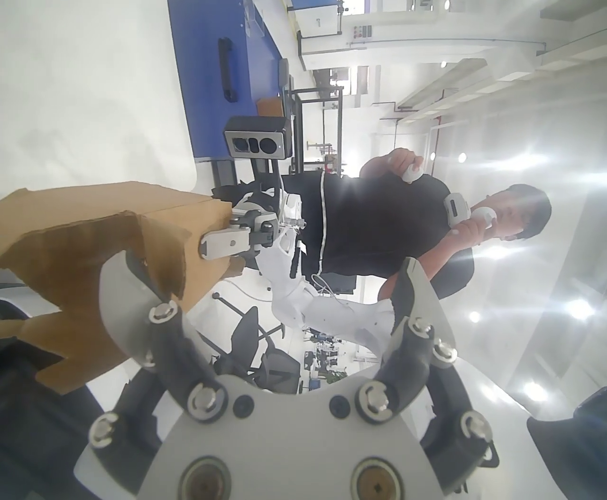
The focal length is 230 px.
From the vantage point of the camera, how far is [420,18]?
422.8cm

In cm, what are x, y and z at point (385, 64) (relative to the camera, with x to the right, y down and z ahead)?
(210.4, -432.6, 504.3)

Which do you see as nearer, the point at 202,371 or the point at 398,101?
the point at 202,371

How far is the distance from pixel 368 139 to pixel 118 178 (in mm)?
7277

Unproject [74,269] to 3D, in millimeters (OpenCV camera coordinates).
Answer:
(-104, 9, 102)

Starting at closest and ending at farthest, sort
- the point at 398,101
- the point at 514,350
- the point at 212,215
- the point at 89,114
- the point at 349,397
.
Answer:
the point at 349,397, the point at 212,215, the point at 89,114, the point at 514,350, the point at 398,101

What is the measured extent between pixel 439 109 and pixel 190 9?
752.6 centimetres

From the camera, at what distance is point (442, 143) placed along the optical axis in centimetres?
594.4

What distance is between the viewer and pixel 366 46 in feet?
15.32

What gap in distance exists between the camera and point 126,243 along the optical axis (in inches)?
4.58

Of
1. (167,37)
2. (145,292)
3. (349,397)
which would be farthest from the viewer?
(167,37)

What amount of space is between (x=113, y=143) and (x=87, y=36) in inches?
6.27

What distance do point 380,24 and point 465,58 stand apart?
1969mm

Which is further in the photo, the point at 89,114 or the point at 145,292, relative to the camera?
the point at 89,114

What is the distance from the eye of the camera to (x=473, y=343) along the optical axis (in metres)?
4.84

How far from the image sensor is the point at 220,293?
6.942ft

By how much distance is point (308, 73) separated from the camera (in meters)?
5.74

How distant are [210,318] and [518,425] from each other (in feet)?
6.65

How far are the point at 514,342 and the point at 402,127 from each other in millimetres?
5877

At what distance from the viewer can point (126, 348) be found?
74 millimetres

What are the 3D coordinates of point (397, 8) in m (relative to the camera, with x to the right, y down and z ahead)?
(2.249, -5.308, 4.535)

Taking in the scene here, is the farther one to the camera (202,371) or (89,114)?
(89,114)

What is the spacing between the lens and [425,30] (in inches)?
168.63
